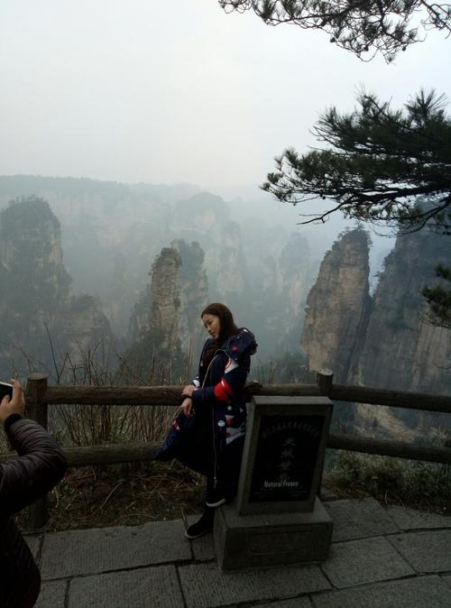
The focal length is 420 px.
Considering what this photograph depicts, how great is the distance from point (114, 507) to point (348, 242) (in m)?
36.2

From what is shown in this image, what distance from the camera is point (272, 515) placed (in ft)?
7.39

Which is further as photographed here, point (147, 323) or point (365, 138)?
point (147, 323)

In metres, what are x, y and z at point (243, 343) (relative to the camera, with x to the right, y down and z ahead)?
(0.09, 0.20, 2.11)

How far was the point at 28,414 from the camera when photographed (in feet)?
7.80

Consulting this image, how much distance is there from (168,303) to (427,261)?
21.2m

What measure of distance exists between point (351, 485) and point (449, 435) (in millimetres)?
3415

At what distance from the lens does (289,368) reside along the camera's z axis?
30312 millimetres

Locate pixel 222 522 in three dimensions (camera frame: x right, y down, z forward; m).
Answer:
(-0.02, 1.14, 2.20)

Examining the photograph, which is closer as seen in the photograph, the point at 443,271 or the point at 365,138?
the point at 365,138

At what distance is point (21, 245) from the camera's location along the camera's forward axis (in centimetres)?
5797

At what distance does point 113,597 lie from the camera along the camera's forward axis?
6.49 feet

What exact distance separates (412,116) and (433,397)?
7.37 feet

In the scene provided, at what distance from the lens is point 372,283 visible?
4066 centimetres

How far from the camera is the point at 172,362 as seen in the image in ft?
12.2

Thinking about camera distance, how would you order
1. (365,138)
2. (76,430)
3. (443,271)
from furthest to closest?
(443,271) > (365,138) > (76,430)

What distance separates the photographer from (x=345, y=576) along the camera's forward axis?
7.28ft

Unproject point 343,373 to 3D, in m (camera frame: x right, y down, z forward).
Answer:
(9.93, 5.90, 35.62)

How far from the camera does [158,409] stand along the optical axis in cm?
336

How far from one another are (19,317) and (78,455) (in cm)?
5619

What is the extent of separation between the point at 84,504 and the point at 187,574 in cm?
86

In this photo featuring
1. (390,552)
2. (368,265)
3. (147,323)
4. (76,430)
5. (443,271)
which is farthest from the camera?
(147,323)

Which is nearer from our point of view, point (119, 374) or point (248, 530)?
point (248, 530)
